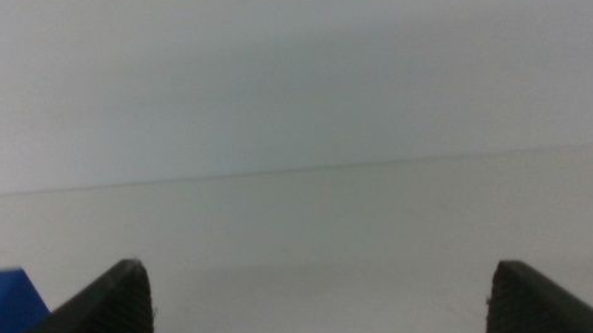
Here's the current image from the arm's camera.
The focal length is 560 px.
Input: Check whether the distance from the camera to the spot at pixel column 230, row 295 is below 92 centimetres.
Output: Yes.
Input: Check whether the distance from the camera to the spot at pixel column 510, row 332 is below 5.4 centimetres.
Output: No.
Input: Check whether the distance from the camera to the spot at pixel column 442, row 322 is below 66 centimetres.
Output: Yes.
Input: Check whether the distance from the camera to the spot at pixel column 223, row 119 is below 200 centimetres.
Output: Yes.
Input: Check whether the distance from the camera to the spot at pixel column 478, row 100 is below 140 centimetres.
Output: Yes.
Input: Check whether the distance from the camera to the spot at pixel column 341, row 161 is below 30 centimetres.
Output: No.
